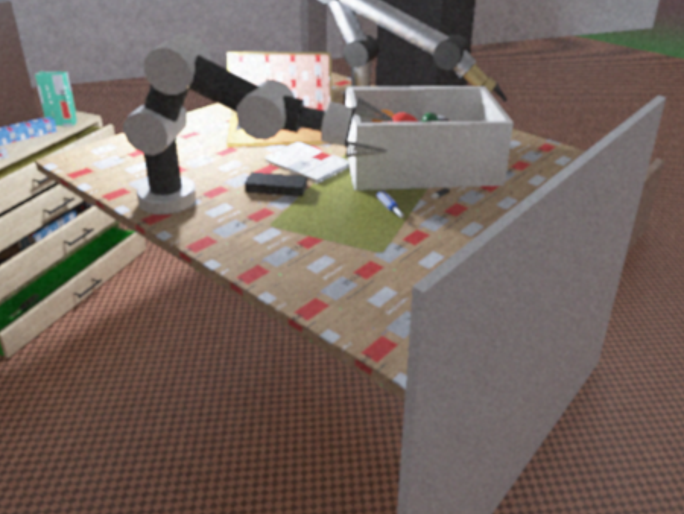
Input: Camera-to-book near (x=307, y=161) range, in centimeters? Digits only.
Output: 163
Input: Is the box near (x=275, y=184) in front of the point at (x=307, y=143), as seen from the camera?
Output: yes
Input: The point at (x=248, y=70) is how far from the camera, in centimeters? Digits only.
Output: 187
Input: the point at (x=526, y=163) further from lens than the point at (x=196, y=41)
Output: yes
